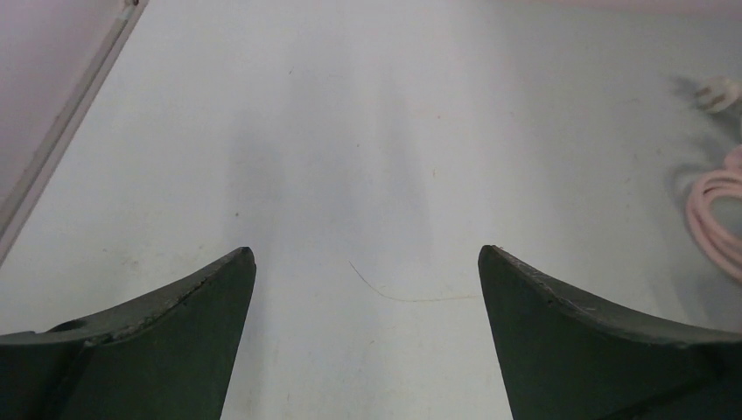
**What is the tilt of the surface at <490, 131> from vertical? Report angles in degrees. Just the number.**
90

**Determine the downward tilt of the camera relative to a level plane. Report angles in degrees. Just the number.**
58

